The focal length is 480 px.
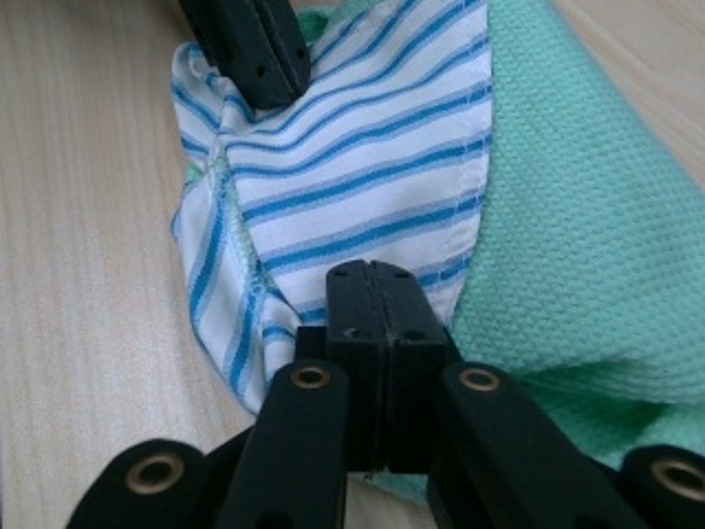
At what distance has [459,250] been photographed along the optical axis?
117 millimetres

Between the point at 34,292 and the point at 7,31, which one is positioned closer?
the point at 34,292

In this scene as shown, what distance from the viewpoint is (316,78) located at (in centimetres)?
16.0

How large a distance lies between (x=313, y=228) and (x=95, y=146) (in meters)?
0.102

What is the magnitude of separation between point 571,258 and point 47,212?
15.5 cm

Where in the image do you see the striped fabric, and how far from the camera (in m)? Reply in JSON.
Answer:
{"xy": [371, 166], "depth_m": 0.134}

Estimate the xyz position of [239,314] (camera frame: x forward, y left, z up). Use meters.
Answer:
(0.094, 0.023, -0.010)

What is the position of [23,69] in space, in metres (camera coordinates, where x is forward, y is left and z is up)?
(0.186, 0.136, 0.080)

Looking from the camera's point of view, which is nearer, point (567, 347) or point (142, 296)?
point (567, 347)

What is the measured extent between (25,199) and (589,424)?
0.174 m

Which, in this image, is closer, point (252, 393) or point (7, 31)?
point (252, 393)

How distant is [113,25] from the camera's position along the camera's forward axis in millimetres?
199

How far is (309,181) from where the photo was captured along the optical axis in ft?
0.448

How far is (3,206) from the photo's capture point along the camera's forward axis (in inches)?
5.95

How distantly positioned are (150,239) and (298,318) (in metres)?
0.072

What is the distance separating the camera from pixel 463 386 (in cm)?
6.7

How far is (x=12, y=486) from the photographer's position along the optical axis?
0.109 m

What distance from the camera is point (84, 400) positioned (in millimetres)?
119
